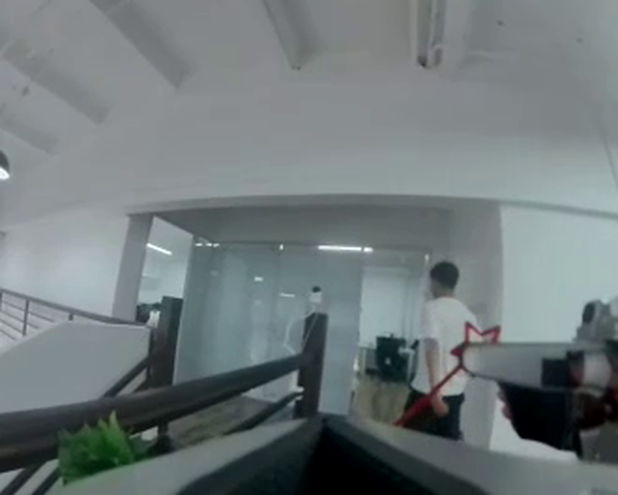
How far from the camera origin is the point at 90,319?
275.5 cm

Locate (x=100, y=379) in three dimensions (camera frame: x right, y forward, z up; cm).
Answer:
(-156.9, 168.1, -94.7)

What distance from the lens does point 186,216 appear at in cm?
405.8

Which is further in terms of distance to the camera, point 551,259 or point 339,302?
point 339,302

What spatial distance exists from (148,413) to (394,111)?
2.480m

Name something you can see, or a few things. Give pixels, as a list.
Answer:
- star (480,345)

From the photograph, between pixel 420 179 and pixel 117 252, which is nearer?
pixel 420 179

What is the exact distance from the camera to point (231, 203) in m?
2.493

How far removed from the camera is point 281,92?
255.8 cm

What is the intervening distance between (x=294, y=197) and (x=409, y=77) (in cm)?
147.5

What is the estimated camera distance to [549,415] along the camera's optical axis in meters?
0.150

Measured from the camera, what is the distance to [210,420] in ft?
8.590

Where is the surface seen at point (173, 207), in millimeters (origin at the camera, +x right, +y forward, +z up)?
(-1377, 2728, 431)

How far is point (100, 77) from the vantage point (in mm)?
2838

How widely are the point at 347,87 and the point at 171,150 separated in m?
1.865

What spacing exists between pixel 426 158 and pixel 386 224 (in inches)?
80.94

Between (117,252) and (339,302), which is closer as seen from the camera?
(117,252)

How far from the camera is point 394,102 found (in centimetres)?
222.0
